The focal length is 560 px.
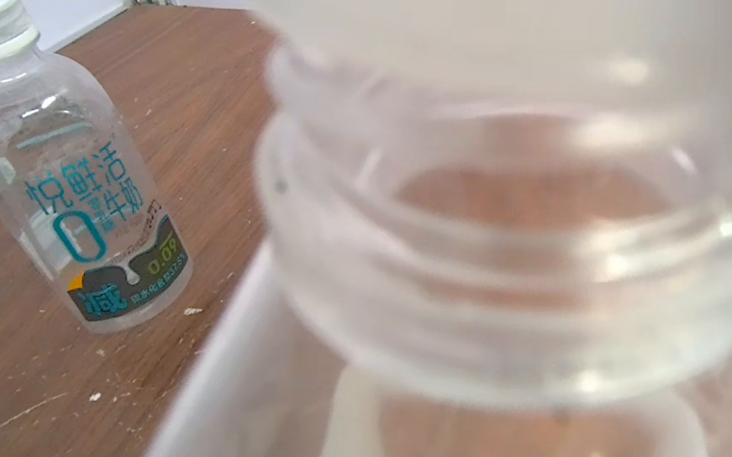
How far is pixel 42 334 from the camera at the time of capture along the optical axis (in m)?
0.37

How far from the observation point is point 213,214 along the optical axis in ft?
1.36

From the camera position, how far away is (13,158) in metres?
0.29

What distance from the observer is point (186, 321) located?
13.83 inches

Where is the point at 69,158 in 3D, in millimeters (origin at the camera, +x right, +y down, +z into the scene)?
(-128, -32, 296)

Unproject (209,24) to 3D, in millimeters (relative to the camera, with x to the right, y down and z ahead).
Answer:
(-160, -206, 652)

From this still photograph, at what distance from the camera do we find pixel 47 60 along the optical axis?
0.29 metres

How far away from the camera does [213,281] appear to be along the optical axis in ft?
1.21

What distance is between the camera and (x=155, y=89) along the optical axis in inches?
22.08

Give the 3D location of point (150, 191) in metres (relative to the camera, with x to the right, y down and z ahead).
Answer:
(-0.105, -0.019, 0.330)

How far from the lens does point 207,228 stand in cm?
40.5

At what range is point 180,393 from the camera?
31.8cm
